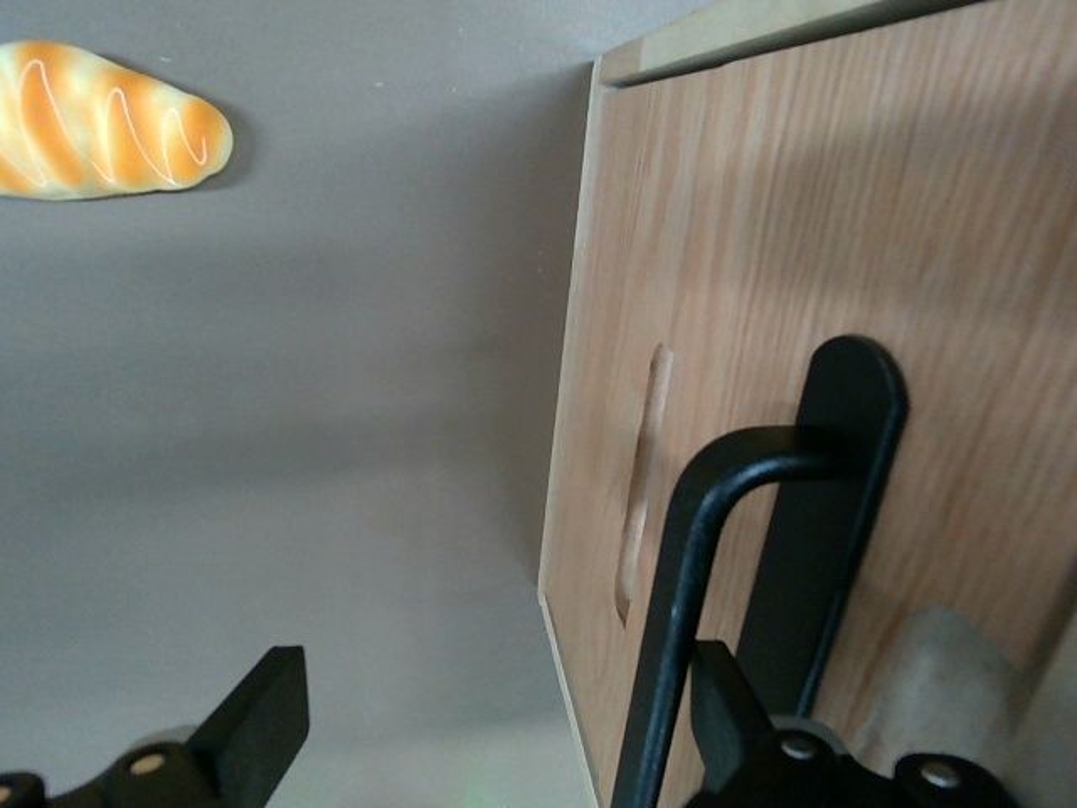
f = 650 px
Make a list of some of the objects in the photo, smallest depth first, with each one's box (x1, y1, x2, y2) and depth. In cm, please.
wooden cabinet: [540, 0, 1077, 805], 12.1 cm
bread roll toy: [0, 40, 232, 200], 27.8 cm

